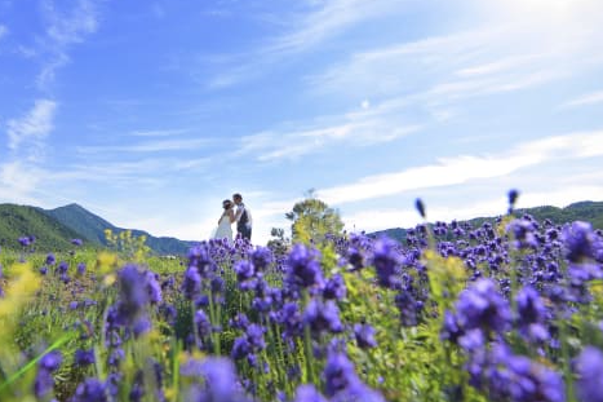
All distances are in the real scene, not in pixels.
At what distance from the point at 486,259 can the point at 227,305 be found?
4.49 metres

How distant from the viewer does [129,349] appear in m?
3.35

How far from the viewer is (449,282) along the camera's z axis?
12.4 feet

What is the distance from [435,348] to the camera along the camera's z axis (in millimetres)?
3676

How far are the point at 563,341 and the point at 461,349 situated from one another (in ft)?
2.30

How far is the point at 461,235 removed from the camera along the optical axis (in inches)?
393

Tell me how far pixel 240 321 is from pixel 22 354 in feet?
6.20

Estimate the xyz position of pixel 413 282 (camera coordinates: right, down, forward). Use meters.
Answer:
(1.49, 1.12, 6.14)

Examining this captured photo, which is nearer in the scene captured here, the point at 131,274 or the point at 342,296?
the point at 131,274

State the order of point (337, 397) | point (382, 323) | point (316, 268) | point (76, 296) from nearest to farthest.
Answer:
point (337, 397) < point (316, 268) < point (382, 323) < point (76, 296)

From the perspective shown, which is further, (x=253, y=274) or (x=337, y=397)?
(x=253, y=274)

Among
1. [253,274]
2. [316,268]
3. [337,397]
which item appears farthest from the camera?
[253,274]

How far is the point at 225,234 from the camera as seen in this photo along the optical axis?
13.7 m

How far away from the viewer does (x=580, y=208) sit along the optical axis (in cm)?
4719

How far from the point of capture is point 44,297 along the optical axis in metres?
6.93

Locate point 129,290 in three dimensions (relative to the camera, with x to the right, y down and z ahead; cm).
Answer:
(-94, 48, 223)

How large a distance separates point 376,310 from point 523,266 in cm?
576

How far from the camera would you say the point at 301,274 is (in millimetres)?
2750

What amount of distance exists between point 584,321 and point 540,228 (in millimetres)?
6243

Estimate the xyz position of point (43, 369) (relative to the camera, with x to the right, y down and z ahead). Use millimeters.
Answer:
(-1630, 1059, 2539)

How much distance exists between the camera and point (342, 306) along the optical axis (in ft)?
15.0

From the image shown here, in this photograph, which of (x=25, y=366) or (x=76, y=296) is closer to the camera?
(x=25, y=366)

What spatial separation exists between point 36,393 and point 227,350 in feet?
9.72
